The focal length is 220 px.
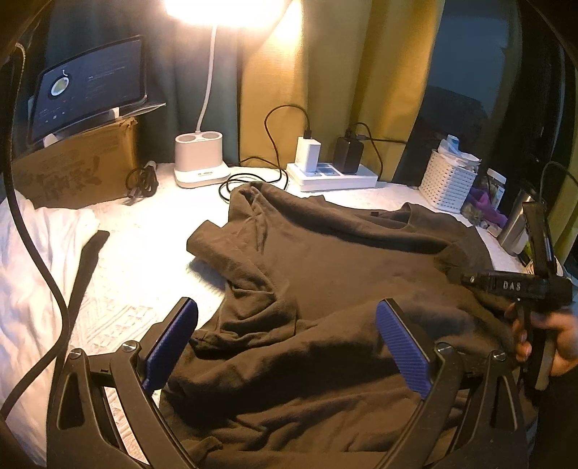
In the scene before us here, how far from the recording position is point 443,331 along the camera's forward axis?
0.18m

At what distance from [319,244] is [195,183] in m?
0.22

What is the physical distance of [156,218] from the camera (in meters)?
0.27

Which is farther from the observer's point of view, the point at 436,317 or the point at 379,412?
the point at 436,317

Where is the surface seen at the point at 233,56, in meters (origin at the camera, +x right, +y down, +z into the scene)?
(-0.084, -0.287, 0.256)

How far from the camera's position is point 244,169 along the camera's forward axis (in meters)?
0.41

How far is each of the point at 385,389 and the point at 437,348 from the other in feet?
0.40

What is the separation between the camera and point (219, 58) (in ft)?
0.83

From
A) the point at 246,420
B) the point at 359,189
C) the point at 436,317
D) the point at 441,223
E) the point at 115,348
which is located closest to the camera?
the point at 246,420

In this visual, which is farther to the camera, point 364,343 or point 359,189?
point 359,189

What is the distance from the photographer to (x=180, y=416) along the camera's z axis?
0.11 m

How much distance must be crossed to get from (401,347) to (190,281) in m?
0.20

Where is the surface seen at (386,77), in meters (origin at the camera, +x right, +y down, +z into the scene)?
(0.185, -0.303, 0.304)

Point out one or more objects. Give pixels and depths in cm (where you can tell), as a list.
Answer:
- black cable [47,274]
- white textured cover [144,253]: 22.3 cm
- white basket [448,180]: 36.2 cm
- tablet [91,87]
- dark brown t-shirt [325,274]: 24.0 cm

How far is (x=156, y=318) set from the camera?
170mm

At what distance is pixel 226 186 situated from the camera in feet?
1.14

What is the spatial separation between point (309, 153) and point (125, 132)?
300mm

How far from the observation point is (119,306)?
0.17 m
